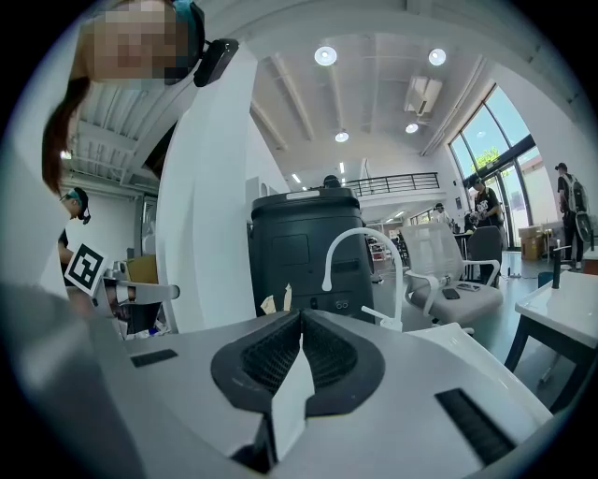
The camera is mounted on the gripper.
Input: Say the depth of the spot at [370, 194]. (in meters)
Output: 4.8
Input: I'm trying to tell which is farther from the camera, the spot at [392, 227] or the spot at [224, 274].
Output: spot at [392, 227]
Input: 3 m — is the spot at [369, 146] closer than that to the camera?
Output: nope
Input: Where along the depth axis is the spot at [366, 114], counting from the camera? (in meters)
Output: 3.6
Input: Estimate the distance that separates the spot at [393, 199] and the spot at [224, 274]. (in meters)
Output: 5.8
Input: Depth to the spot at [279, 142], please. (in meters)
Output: 4.7
